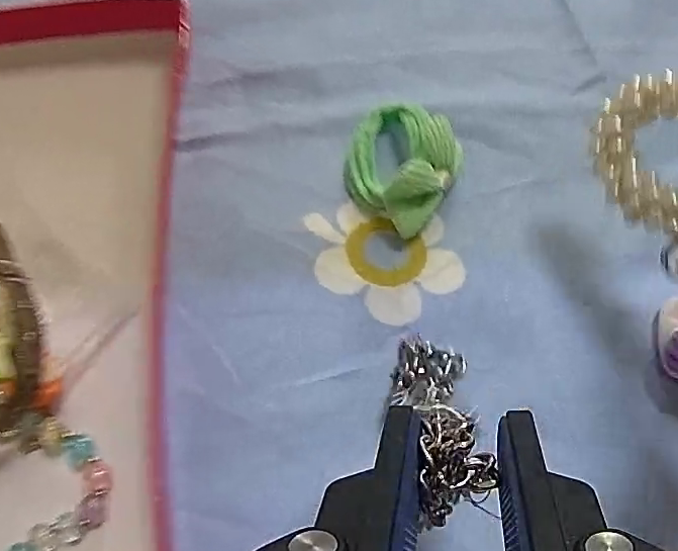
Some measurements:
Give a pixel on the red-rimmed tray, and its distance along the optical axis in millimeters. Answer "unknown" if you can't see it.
(49, 145), 210 mm
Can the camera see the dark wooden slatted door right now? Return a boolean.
False
